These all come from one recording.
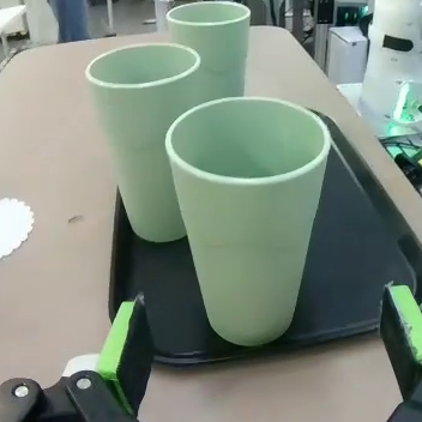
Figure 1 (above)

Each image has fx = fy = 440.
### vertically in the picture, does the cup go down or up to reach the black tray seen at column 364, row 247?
Down.

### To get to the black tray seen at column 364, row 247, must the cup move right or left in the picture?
Right.

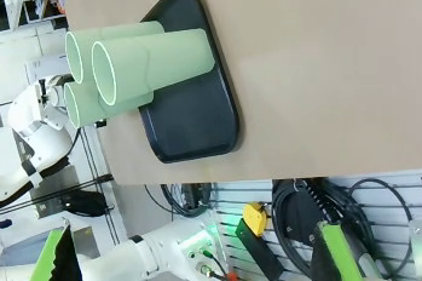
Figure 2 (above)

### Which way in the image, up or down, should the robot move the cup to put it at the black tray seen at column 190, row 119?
Down.

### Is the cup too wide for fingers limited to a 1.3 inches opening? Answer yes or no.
Yes.

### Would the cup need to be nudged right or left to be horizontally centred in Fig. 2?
Right.

